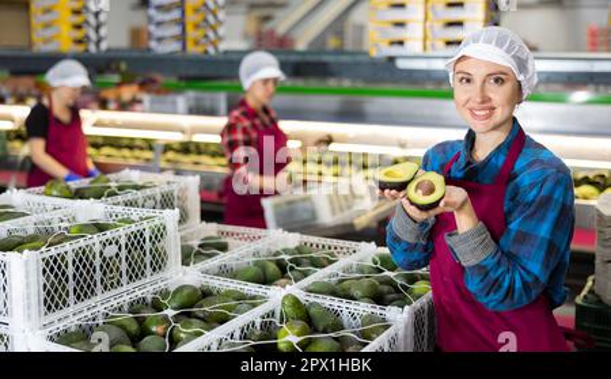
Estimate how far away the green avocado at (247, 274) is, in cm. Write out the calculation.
Opposite edges: (235, 273), (264, 278)
True size ≈ 11.1 cm
Apparent size = sqrt((264 - 235)^2 + (278 - 273)^2) = 29 px
Focal length ≈ 740 px
Distance from the camera = focal length * true size / apparent size = 740 * 11.1 / 29 = 283.2 cm
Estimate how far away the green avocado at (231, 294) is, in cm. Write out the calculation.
Opposite edges: (220, 290), (246, 299)
True size ≈ 8.9 cm
Apparent size = sqrt((246 - 220)^2 + (299 - 290)^2) = 28 px
Distance from the camera = focal length * true size / apparent size = 740 * 8.9 / 28 = 235.2 cm
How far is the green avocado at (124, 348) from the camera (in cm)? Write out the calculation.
Opposite edges: (110, 349), (136, 349)
True size ≈ 7.3 cm
Apparent size = 136 - 110 = 26 px
Distance from the camera = focal length * true size / apparent size = 740 * 7.3 / 26 = 207.8 cm
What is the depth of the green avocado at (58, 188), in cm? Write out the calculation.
Opposite edges: (44, 188), (73, 192)
True size ≈ 12.9 cm
Apparent size = sqrt((73 - 44)^2 + (192 - 188)^2) = 29 px
Distance from the camera = focal length * true size / apparent size = 740 * 12.9 / 29 = 329.2 cm
